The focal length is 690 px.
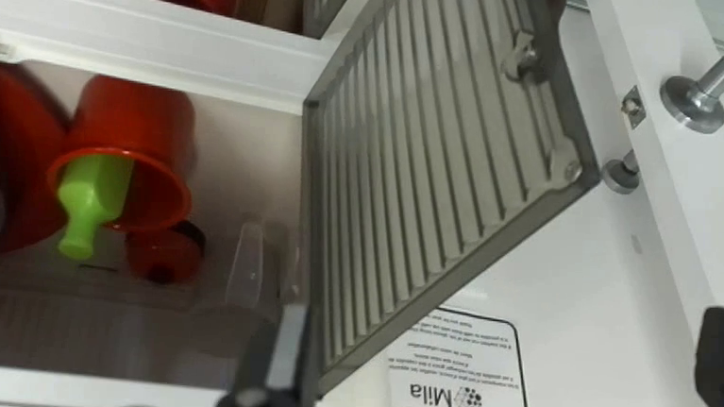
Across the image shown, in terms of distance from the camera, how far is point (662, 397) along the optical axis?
2.563 ft

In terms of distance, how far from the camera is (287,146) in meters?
0.503

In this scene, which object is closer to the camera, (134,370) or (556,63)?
(556,63)

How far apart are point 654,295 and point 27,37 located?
2.546ft

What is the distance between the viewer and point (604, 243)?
3.034 ft

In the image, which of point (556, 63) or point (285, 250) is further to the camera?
point (285, 250)

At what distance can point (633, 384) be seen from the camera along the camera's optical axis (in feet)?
2.566

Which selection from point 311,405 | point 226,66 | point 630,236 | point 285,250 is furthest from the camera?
point 630,236

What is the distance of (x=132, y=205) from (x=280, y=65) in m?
0.151

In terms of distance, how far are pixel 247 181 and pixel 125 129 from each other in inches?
5.04

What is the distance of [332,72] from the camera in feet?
1.429

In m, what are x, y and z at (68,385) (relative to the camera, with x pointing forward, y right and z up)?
(0.314, -0.134, -0.084)

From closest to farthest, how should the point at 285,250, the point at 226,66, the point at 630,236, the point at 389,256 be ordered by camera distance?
the point at 389,256 → the point at 226,66 → the point at 285,250 → the point at 630,236

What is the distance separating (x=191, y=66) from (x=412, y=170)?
7.47 inches

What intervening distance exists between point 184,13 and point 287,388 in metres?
0.372

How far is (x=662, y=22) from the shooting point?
1067mm

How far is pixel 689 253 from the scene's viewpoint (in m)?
0.792

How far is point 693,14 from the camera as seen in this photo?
1.109m

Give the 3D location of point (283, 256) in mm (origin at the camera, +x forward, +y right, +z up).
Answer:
(588, -67, -45)

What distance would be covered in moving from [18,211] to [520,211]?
44.6 centimetres

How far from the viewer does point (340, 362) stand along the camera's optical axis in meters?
0.312

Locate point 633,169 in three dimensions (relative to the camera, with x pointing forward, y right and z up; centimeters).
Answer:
(101.5, 39.8, 4.9)

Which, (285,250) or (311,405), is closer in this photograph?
(311,405)
